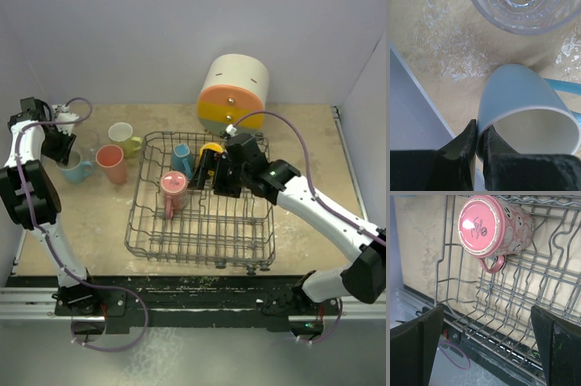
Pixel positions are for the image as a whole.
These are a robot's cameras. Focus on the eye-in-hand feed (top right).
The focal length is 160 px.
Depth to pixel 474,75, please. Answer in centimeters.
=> 21.3 cm.
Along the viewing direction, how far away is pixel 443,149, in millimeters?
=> About 79 mm from the camera.
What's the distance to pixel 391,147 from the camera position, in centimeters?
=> Pixel 391,147 sits about 21.0 cm away.
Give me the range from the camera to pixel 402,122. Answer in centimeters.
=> Looks like 23.4 cm.
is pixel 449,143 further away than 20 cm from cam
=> no
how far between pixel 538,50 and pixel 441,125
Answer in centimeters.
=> My estimate is 19.3 cm.
